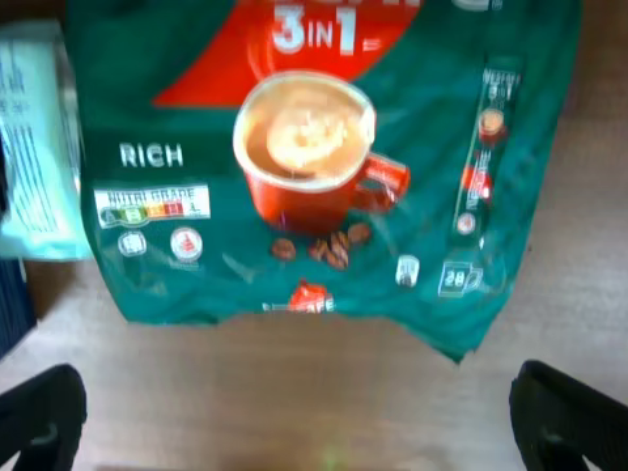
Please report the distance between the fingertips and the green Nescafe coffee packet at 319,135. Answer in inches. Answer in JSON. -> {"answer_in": 4.2}
